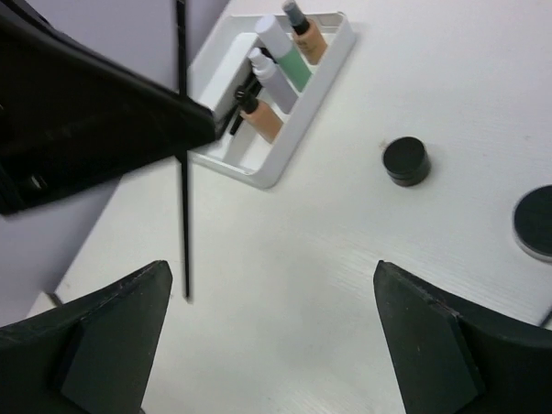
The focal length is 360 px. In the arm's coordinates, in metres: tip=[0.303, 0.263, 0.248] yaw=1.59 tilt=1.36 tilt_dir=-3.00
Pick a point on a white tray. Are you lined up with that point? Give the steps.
White tray: pixel (243, 157)
Going straight down, the gripper lands at: (405, 341)
Offset right in the picture ≈ -0.189 m
Offset up in the picture ≈ 0.277 m
Picture right, in the arm's axes = (cos(yaw), sin(yaw)) = (cos(1.59), sin(1.59)) = (-0.019, 1.000)
Picture up, in the arm's axes = (-sin(yaw), cos(yaw)) = (-1.000, -0.019)
Move = offset right × picture right + offset up × picture up = -0.189 × (-0.019, 1.000) + 0.277 × (-1.000, -0.019) = (-0.273, -0.194) m
Target = tip + move = (0.303, 0.263) + (-0.273, -0.194) = (0.030, 0.069) m
Length of the move = √((-0.273)² + (-0.194)²) = 0.335 m
Lined up (within 0.02 m)? 0.335 ≥ 0.02, so no
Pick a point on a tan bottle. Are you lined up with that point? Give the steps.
Tan bottle: pixel (258, 114)
Going straight down, the gripper lands at: (405, 341)
Offset right in the picture ≈ -0.121 m
Offset up in the picture ≈ 0.279 m
Picture right, in the arm's axes = (cos(yaw), sin(yaw)) = (cos(1.59), sin(1.59)) = (-0.019, 1.000)
Picture up, in the arm's axes = (-sin(yaw), cos(yaw)) = (-1.000, -0.019)
Move = offset right × picture right + offset up × picture up = -0.121 × (-0.019, 1.000) + 0.279 × (-1.000, -0.019) = (-0.277, -0.126) m
Target = tip + move = (0.303, 0.263) + (-0.277, -0.126) = (0.026, 0.137) m
Length of the move = √((-0.277)² + (-0.126)²) = 0.304 m
Lined up (within 0.02 m)? 0.304 ≥ 0.02, so no
